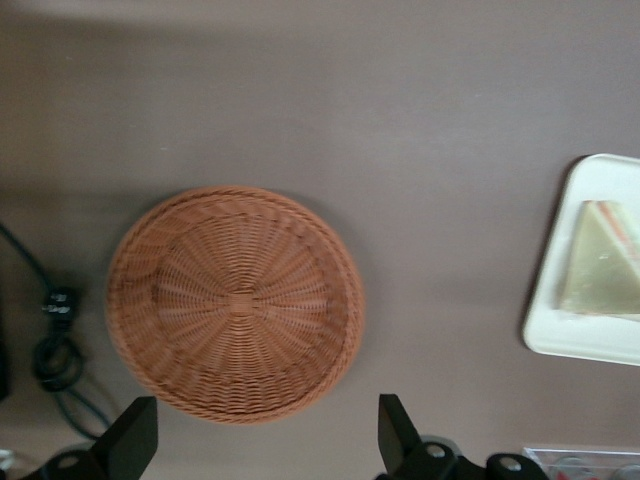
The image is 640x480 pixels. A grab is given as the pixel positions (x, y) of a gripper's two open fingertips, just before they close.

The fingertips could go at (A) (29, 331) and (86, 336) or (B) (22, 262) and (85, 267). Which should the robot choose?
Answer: A

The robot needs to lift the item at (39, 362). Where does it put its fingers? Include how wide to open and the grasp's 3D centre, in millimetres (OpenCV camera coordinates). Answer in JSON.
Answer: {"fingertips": [[22, 339], [94, 341]], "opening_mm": 89, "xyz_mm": [-339, 122, 494]}

